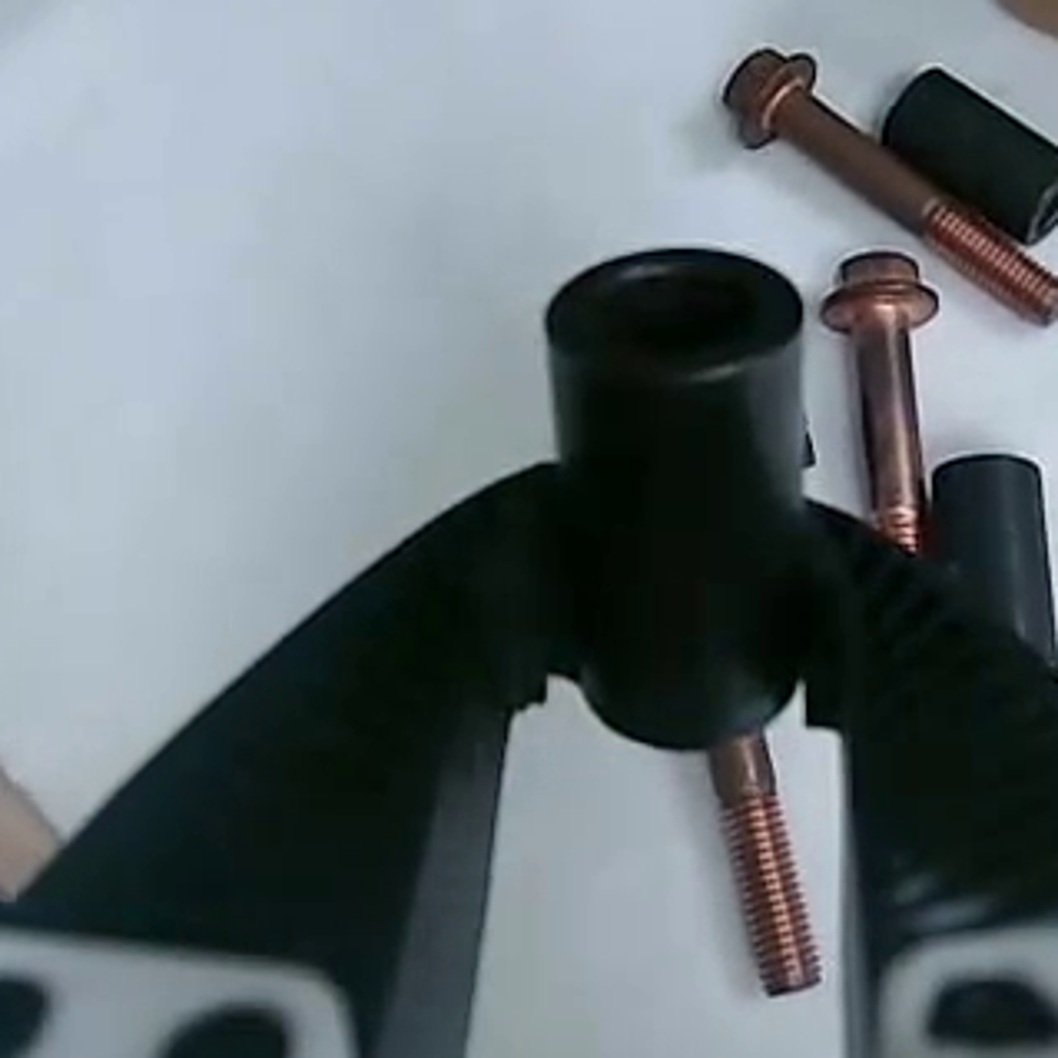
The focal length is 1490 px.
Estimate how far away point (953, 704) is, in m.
0.105
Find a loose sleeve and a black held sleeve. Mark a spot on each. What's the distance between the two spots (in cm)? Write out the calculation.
Loose sleeve: pixel (986, 157), depth ≈ 26.8 cm
Black held sleeve: pixel (678, 436), depth ≈ 11.1 cm
Gap across the image ≈ 6.2 cm
Depth gap = 26.8 - 11.1 = 15.7 cm
Straight-line distance = √(gap across the image² + depth gap²) = √(6.2² + 15.7²) = 16.9 cm
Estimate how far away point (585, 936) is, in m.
0.231
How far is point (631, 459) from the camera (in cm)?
11.3
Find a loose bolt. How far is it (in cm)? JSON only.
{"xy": [887, 184], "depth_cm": 27.5}
